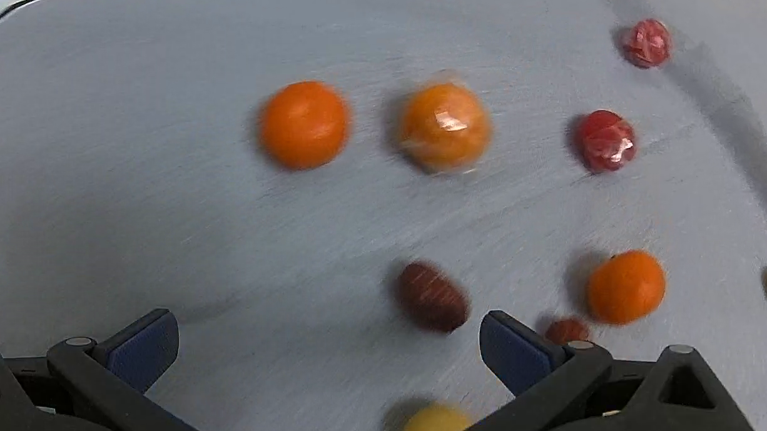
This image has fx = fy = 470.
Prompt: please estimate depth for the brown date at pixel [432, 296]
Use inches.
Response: 6.8 in

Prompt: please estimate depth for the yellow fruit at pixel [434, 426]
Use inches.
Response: 6.1 in

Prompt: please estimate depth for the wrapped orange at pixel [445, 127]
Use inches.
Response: 7.3 in

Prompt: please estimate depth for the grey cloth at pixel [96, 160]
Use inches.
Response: 7.7 in

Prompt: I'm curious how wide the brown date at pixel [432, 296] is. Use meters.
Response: 0.024 m

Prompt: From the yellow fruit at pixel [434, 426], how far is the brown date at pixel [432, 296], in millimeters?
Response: 50 mm

